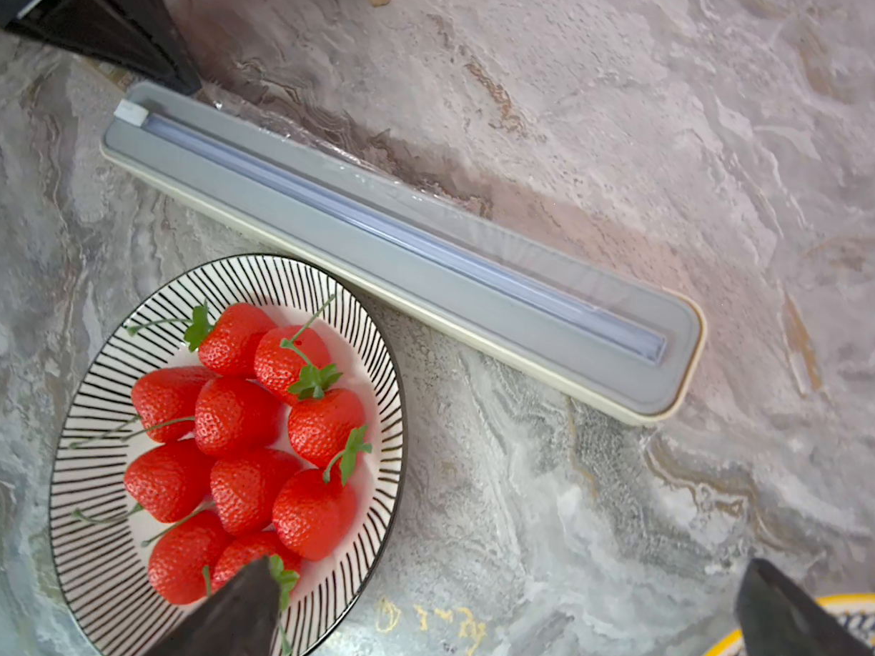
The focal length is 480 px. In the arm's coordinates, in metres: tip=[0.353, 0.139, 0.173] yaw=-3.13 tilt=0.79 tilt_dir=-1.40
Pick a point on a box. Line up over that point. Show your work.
Box: at (407, 244)
Spot straight below the gripper: (550, 525)
Offset right in the image: about -0.063 m
Offset up in the image: about 0.121 m
Image right, in the arm's axes = (cos(yaw), sin(yaw)) = (cos(-3.13), sin(-3.13)) = (-1.000, -0.012)
Image up, in the arm's axes = (-sin(yaw), cos(yaw)) = (0.012, -1.000)
Move = offset right * image right + offset up * image up = -0.063 * (-1.000, -0.012) + 0.121 * (0.012, -1.000) = (0.064, -0.120) m
Goal = tip + move = (0.353, 0.139) + (0.064, -0.120) = (0.417, 0.019) m
Distance to move = sqrt(0.064^2 + (-0.120)^2) = 0.136 m
Lined up to begin with (within 0.02 m)? 0.136 >= 0.02, so no
